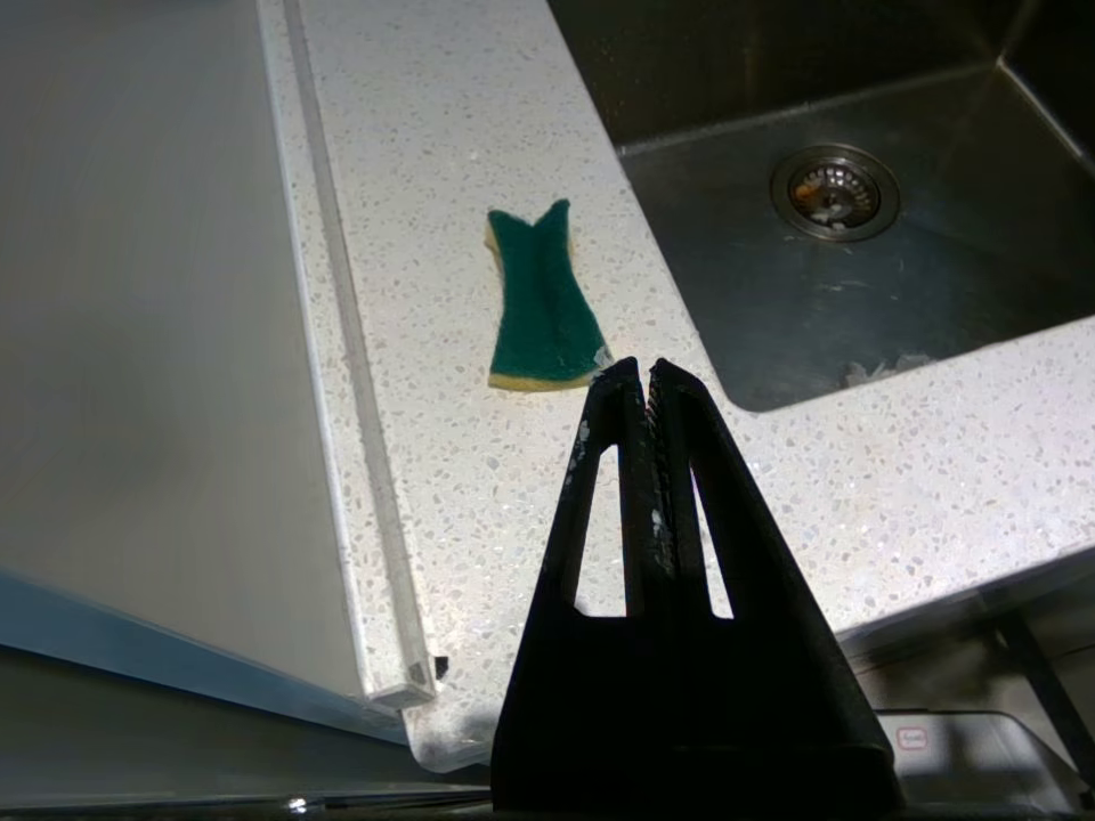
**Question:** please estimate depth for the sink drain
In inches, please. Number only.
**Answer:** 27.5

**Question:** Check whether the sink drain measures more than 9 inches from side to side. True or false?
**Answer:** False

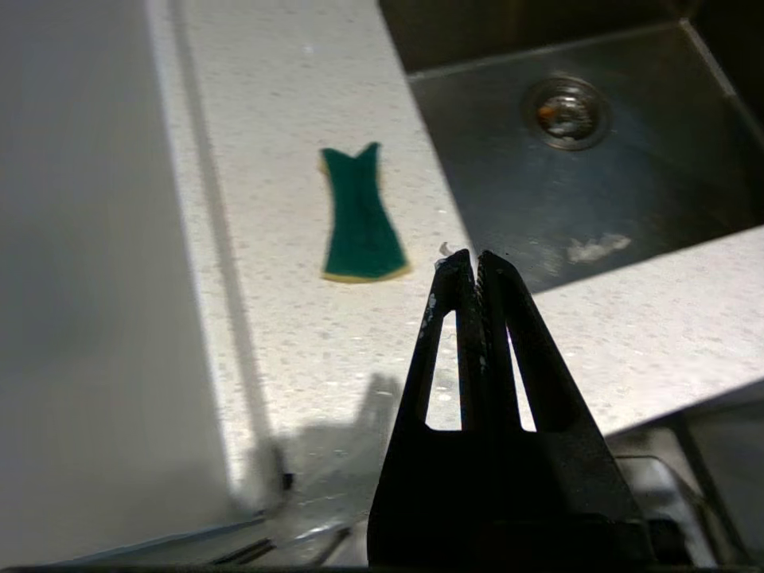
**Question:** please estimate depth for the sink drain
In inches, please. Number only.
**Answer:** 27.4

